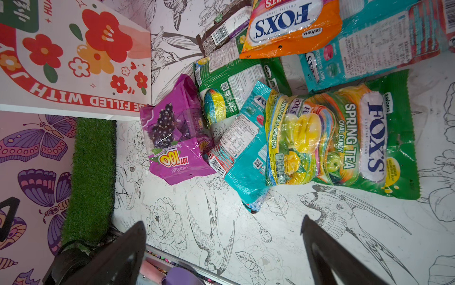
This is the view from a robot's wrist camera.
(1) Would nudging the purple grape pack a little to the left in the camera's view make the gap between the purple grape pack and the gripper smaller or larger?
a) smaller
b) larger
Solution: b
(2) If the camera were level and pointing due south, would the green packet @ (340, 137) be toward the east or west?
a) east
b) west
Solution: b
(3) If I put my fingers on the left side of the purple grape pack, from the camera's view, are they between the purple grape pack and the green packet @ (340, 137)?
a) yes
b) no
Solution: b
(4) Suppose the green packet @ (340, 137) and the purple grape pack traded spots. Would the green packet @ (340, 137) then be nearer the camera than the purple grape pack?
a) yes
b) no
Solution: b
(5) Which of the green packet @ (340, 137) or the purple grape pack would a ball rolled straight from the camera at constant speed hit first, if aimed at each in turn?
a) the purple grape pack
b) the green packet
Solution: b
